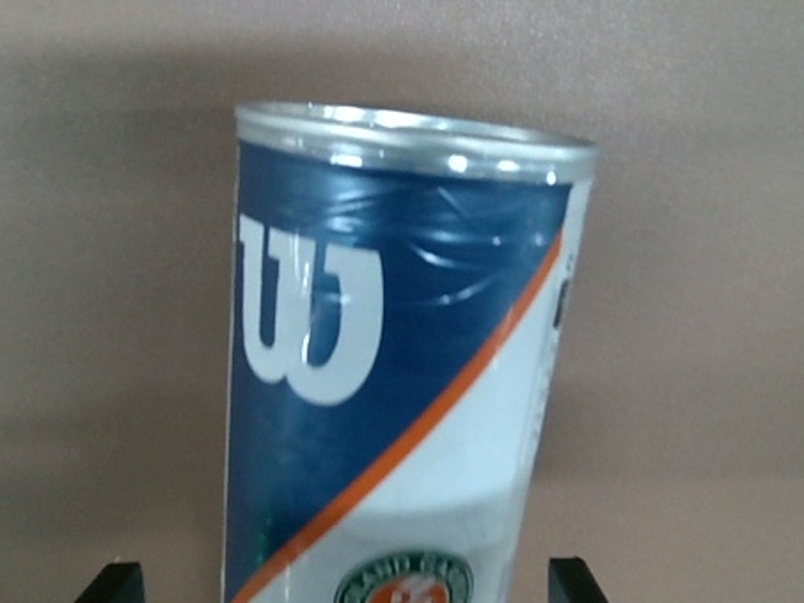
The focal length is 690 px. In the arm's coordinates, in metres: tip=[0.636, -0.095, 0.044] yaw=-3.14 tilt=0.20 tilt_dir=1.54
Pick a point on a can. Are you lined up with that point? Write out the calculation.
Can: pixel (398, 426)
Where the gripper would land: (347, 571)
Error right in the image ≈ 0.012 m
Error up in the image ≈ 0.051 m
Image right, in the arm's axes = (cos(yaw), sin(yaw)) = (cos(-3.14), sin(-3.14)) = (-1.000, -0.002)
Image up, in the arm's axes = (-sin(yaw), cos(yaw)) = (0.002, -1.000)
Move = error right × image right + error up × image up = 0.012 × (-1.000, -0.002) + 0.051 × (0.002, -1.000) = (-0.012, -0.051) m
Goal = tip + move = (0.636, -0.095) + (-0.012, -0.051) = (0.624, -0.146) m
Length of the move = √((-0.012)² + (-0.051)²) = 0.052 m
Lined up (within 0.02 m)? 0.052 ≥ 0.02, so no
